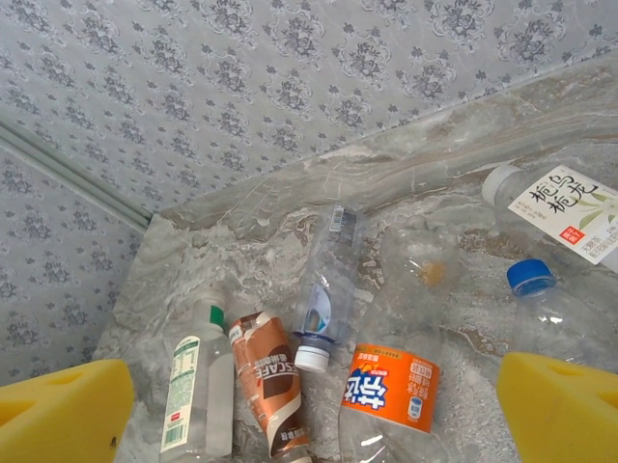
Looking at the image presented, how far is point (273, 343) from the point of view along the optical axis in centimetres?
37.8

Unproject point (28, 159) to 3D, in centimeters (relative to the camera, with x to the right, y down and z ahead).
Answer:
(-51.6, -13.2, 68.3)

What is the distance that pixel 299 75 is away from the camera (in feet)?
1.633

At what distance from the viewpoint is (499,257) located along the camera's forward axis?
347 mm

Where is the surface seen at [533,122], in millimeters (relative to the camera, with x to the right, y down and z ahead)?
(240, -117, 402)

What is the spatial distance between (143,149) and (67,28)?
216 mm

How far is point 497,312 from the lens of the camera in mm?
323

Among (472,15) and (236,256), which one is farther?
(236,256)

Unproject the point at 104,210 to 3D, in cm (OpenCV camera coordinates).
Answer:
(-43.4, -4.5, 79.1)

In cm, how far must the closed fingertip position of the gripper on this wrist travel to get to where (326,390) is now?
30.6

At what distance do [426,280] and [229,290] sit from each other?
0.929 ft

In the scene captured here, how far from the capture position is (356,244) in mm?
413

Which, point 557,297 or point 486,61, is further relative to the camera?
point 486,61

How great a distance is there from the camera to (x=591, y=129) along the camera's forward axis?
0.361 m

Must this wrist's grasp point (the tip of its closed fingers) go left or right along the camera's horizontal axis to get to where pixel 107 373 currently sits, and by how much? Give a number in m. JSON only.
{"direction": "left", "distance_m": 0.047}

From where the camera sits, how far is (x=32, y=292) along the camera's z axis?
651 millimetres

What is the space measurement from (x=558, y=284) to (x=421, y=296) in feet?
0.380

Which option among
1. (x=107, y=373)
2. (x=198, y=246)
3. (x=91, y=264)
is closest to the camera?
(x=107, y=373)

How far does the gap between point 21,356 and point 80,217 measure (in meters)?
0.268

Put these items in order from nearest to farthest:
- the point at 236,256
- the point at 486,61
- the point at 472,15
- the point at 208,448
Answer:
1. the point at 208,448
2. the point at 472,15
3. the point at 486,61
4. the point at 236,256

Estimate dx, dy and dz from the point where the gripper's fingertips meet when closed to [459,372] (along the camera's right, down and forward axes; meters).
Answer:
(0.124, 0.083, 0.222)

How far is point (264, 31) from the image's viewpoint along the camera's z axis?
1.488ft

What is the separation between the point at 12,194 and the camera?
2.149 ft

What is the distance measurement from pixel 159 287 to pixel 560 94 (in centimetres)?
62.6

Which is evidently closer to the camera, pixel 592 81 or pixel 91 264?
pixel 592 81

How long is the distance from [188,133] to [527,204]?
1.665 ft

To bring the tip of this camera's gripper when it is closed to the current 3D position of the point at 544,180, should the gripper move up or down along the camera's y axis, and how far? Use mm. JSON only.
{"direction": "up", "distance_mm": 78}
